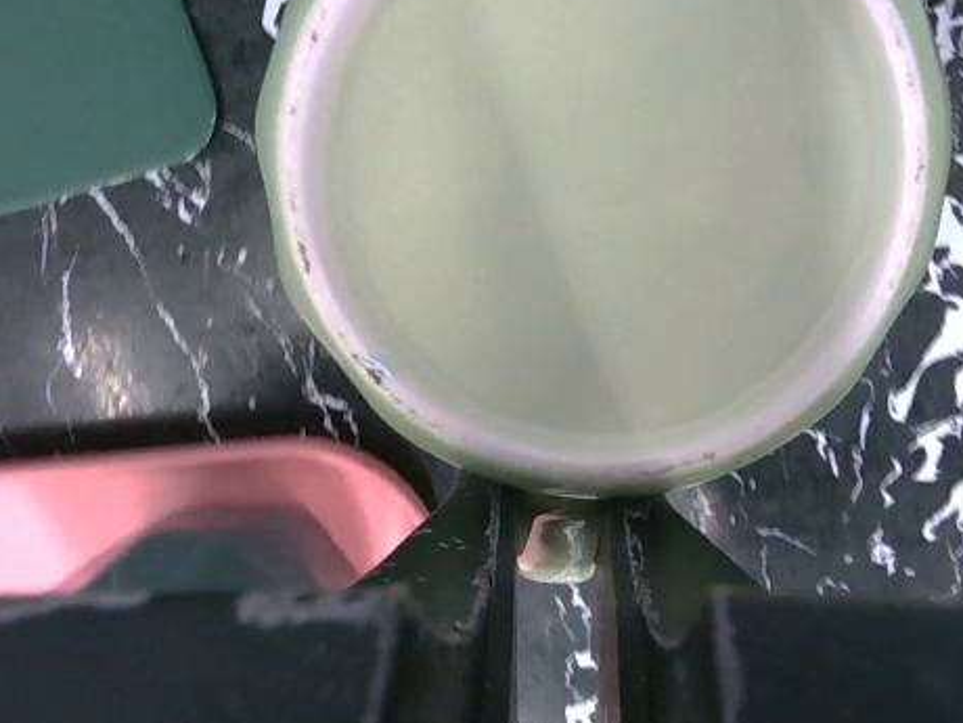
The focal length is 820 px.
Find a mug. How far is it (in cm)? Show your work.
Position in the image: (603, 116)
Edge pixels: (262, 164), (947, 164)
Size in the image = 947 - 262 = 685 px
Physical size ≈ 7.4 cm
Depth = focal length × physical size / size in the image = 820 × 7.4 / 685 = 8.9 cm
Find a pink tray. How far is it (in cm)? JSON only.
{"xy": [32, 524], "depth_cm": 22.1}
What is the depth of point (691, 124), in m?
0.085
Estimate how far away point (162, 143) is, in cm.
18.7
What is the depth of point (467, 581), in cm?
8.2
